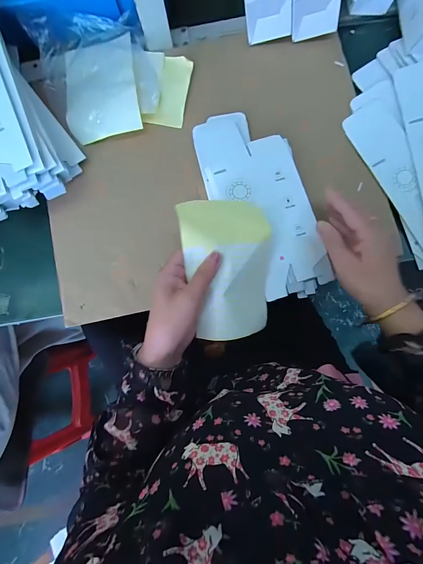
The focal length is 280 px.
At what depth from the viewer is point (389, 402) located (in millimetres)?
232

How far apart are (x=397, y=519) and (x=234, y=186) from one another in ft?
1.218

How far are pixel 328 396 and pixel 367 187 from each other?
1.077 ft

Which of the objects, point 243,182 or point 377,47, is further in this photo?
point 377,47

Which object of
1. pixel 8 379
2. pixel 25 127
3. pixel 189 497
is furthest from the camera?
pixel 8 379

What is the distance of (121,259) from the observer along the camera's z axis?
0.433 m

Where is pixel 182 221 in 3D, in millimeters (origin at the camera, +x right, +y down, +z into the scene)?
(-34, -72, 338)

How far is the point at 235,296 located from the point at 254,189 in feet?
0.512

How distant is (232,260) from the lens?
34.7 cm

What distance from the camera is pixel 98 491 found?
304 mm

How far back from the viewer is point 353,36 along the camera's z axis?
459mm

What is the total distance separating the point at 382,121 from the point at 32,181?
1.662 feet

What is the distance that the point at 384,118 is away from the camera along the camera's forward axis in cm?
42.0

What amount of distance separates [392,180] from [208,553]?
47.8cm

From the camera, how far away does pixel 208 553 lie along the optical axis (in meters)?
0.161

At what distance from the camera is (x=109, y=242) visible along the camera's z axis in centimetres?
44.0

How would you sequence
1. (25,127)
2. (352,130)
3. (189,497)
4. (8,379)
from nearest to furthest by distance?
(189,497), (25,127), (352,130), (8,379)

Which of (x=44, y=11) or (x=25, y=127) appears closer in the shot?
(x=25, y=127)

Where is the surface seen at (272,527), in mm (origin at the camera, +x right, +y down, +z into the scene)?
(33, 133, 154)

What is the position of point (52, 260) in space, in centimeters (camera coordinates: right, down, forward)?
(-24.6, -3.3, 43.9)

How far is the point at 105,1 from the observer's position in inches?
17.84

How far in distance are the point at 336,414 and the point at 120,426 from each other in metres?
0.234

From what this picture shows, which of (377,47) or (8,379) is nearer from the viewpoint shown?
(377,47)
